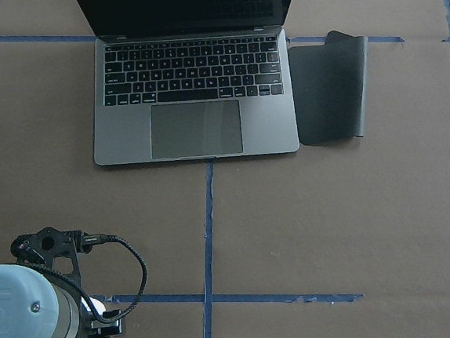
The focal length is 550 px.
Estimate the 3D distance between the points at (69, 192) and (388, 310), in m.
0.482
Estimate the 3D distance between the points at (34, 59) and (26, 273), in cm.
51.2
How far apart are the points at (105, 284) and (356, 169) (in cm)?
39.8
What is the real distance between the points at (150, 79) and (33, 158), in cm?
21.2
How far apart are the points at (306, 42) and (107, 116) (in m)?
0.340
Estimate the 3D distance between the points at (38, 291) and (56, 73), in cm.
49.3
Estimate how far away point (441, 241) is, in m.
0.790
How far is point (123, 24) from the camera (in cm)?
89.3
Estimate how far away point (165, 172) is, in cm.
82.1
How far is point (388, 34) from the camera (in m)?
0.903
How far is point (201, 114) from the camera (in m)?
0.845
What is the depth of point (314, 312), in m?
0.753
